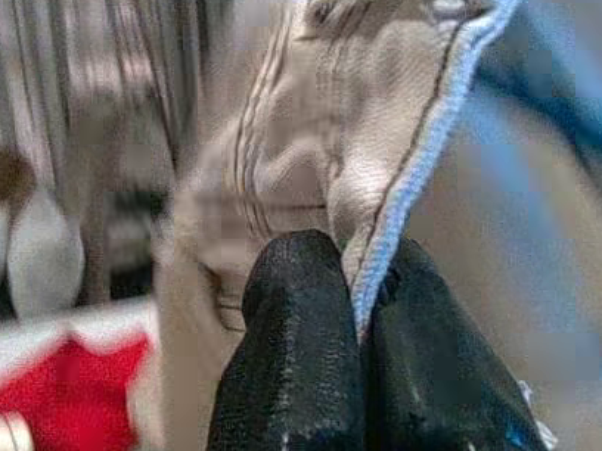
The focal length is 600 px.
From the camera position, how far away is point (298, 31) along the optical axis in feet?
0.42

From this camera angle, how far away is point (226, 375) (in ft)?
0.21

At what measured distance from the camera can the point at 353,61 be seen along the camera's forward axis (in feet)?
0.34

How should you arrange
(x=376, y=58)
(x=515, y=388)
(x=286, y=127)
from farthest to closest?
(x=286, y=127)
(x=376, y=58)
(x=515, y=388)

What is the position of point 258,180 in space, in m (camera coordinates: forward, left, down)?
(0.141, 0.010, -0.011)

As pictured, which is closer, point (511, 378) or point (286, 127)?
point (511, 378)

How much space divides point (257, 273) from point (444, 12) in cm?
4.2

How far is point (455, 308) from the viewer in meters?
0.07

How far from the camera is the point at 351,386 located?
61mm

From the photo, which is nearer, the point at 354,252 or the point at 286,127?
the point at 354,252

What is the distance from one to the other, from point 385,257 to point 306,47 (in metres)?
0.07

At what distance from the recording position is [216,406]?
0.06m

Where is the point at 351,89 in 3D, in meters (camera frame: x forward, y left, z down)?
(0.104, -0.009, -0.024)

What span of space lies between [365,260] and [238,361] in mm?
20

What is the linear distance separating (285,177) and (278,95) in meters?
0.02

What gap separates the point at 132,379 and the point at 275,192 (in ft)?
1.45

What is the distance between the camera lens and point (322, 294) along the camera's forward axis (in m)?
0.07

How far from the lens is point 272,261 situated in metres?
0.07

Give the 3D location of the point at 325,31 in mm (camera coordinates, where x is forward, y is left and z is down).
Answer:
(116, -5, -38)

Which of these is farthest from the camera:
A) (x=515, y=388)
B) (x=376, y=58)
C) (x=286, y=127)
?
(x=286, y=127)

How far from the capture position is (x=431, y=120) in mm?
75
